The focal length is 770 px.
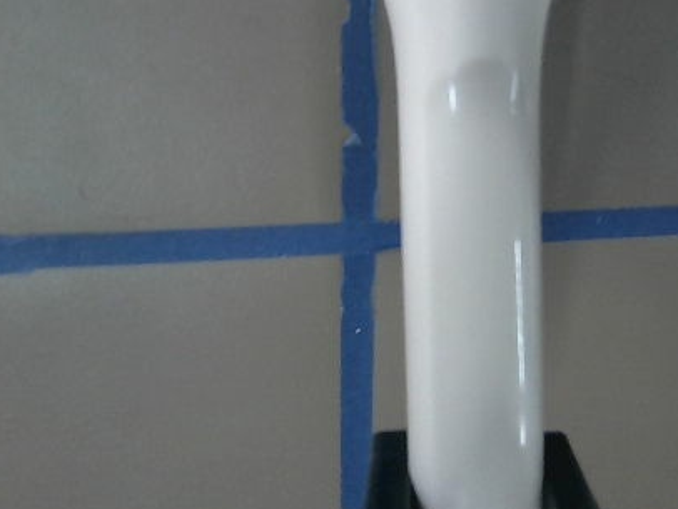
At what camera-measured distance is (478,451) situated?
0.424ft

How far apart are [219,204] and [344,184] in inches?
1.31

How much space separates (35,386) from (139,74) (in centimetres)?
9.4

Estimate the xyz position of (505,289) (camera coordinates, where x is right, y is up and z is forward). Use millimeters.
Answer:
(27, -6, 124)

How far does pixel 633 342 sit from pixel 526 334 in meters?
0.133

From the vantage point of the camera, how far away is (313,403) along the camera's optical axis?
23.9 cm

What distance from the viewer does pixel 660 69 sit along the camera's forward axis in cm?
20.3

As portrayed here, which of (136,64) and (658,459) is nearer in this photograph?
(136,64)

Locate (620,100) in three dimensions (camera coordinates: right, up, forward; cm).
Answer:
(7.8, 4.3, 20.6)

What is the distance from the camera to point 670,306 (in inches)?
9.37

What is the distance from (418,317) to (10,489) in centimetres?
16.5

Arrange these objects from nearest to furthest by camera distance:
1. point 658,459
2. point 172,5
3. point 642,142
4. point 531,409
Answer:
point 531,409, point 172,5, point 642,142, point 658,459

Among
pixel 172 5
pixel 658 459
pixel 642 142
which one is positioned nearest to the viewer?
pixel 172 5

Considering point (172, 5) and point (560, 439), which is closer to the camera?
point (560, 439)

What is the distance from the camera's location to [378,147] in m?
0.205

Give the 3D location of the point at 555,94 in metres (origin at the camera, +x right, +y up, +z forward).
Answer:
(0.059, 0.044, 0.203)

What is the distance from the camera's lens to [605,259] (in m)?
0.228

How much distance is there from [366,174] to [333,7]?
0.045 metres

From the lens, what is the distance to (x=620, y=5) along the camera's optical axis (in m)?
0.194

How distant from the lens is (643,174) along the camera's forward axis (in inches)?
8.53

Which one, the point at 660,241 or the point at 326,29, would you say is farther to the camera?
the point at 660,241

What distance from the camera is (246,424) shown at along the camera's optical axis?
0.240 m

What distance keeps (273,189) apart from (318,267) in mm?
27
